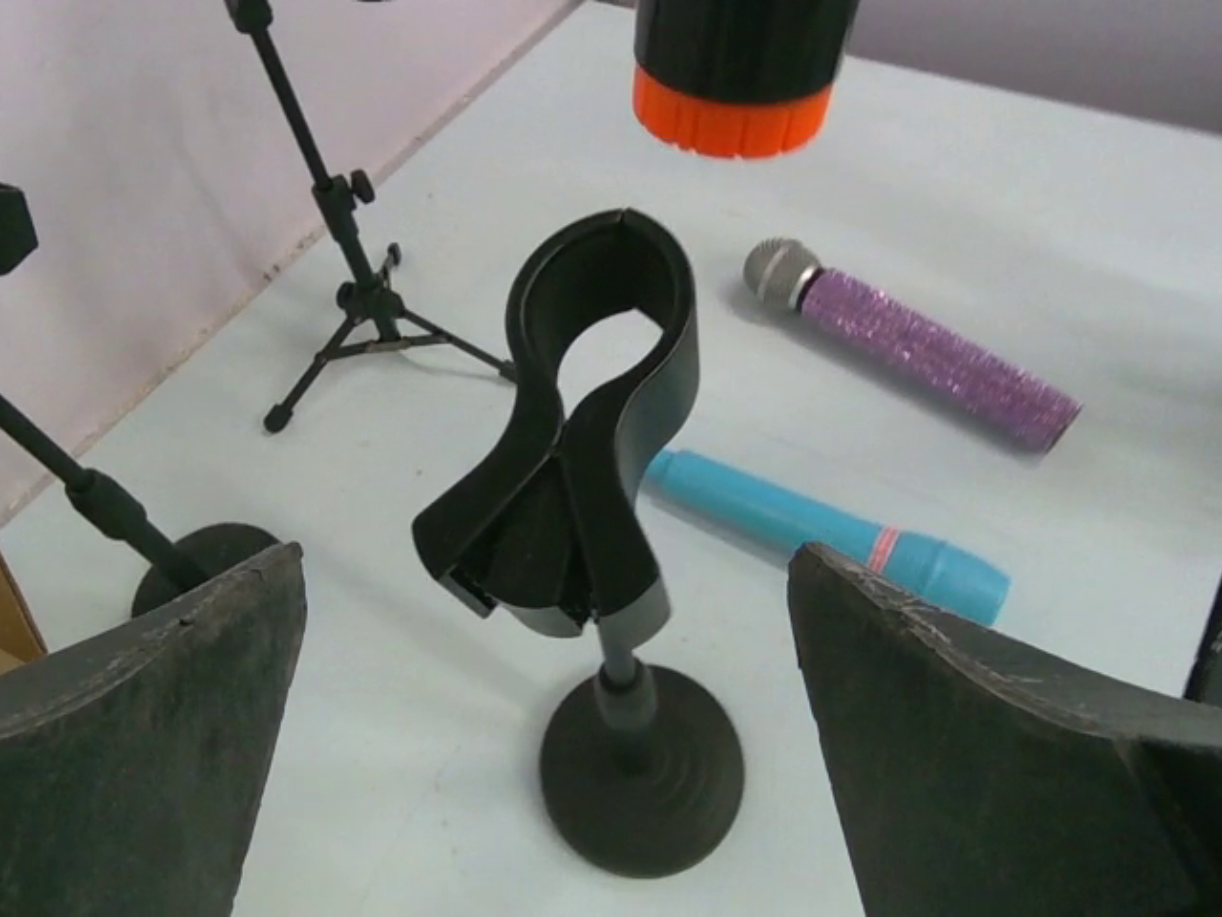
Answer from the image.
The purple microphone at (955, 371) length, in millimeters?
About 235 mm.
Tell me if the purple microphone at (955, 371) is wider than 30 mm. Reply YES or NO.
YES.
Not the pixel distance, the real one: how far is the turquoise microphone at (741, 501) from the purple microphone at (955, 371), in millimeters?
About 169 mm.
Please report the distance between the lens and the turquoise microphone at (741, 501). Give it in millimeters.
About 497 mm.
